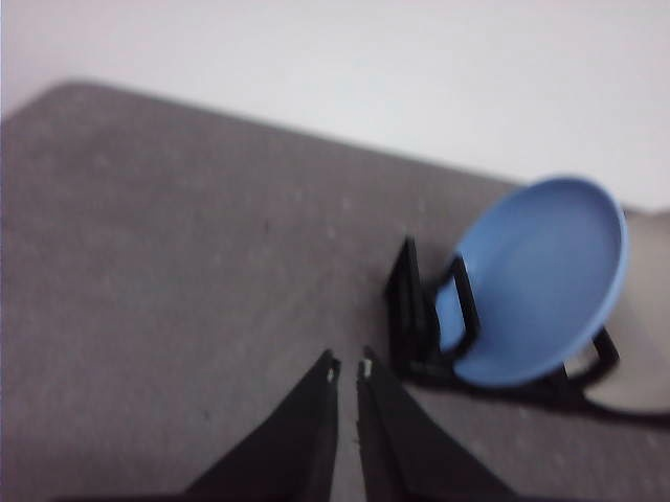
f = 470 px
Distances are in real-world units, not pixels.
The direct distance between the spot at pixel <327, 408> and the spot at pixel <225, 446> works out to 284 mm.
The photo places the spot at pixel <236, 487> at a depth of 70 mm.
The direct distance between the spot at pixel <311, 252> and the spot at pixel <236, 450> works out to 457 mm.
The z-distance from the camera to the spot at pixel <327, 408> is 94 mm.
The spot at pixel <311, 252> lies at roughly 535 mm from the camera.
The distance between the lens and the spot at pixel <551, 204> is 439 mm.
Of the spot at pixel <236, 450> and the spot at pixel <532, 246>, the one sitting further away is the spot at pixel <532, 246>.
